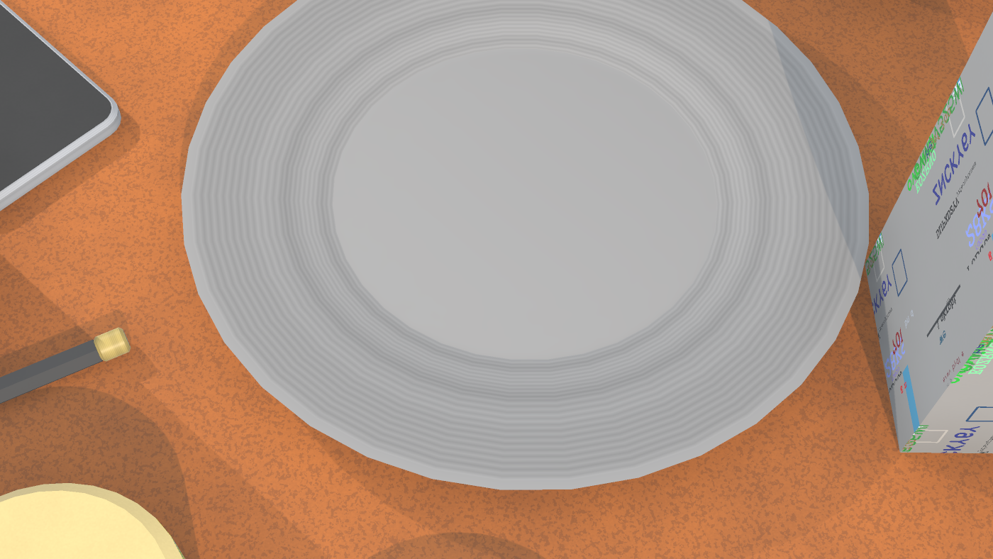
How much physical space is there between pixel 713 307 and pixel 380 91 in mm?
156

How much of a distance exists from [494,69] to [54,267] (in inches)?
7.20

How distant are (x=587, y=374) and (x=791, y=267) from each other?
0.08 meters

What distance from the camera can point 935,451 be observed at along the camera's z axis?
393 millimetres

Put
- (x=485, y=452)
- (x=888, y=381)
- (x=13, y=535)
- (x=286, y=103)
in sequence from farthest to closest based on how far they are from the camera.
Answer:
(x=286, y=103), (x=888, y=381), (x=485, y=452), (x=13, y=535)

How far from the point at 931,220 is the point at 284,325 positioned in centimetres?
21.1

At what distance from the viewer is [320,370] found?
392 mm

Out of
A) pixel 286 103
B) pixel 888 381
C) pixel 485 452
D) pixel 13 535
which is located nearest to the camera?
pixel 13 535

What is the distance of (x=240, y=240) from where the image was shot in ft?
1.38

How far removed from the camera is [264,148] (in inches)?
17.45

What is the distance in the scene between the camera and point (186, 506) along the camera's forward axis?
381mm

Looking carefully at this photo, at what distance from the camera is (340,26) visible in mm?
475

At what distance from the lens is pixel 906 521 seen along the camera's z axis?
1.251 feet

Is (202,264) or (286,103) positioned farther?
(286,103)

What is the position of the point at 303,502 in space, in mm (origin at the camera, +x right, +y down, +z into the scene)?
(-62, 72, 382)

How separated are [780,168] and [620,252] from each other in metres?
0.07

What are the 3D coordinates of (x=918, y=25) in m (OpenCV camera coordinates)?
(0.176, -0.106, 0.497)

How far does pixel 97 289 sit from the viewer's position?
42.4 centimetres

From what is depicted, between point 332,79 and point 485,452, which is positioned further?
point 332,79

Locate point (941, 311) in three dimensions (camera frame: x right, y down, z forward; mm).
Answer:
(134, 10, 359)

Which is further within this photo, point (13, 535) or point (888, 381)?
point (888, 381)

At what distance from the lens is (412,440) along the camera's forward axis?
0.38m

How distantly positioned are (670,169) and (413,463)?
156 mm
